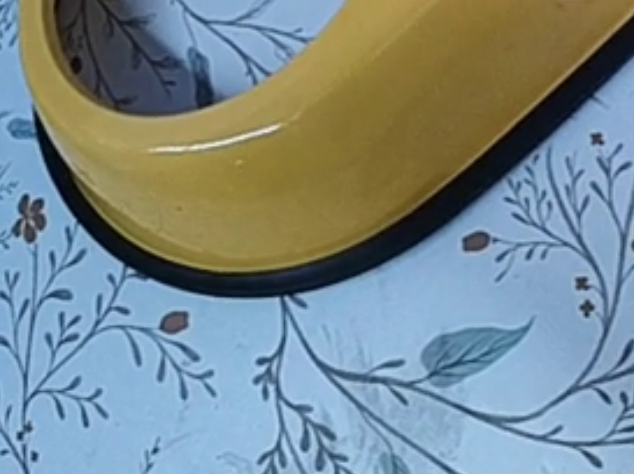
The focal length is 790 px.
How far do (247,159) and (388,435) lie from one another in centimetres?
8.6

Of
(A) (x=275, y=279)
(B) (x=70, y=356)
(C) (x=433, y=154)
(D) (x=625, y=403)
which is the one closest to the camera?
(D) (x=625, y=403)

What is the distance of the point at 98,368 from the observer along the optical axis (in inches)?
10.37

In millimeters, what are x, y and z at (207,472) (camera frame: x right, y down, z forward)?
(-32, 73, 237)

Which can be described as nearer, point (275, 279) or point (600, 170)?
point (600, 170)

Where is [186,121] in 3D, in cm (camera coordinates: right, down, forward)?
(-3.5, -3.1, 21.3)

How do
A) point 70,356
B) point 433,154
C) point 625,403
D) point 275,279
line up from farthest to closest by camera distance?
point 70,356 → point 275,279 → point 433,154 → point 625,403

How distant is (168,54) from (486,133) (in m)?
0.126

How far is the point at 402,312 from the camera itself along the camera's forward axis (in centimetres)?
22.4

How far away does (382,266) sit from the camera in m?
0.228

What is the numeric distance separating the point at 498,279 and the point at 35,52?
165 mm

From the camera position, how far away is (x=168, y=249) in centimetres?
25.3

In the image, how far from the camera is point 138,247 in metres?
0.262

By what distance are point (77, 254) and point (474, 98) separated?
15.3 cm

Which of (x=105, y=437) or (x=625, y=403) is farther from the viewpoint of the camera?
(x=105, y=437)

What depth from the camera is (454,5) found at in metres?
0.192

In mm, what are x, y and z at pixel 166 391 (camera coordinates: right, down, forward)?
(-48, 50, 250)

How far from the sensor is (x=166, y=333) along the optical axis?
255 millimetres

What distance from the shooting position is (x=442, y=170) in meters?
0.216

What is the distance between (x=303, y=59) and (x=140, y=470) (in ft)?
0.462

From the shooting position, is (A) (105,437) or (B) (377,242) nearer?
(B) (377,242)

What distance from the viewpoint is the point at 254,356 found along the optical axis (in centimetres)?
24.0

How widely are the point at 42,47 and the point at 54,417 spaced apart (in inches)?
5.12
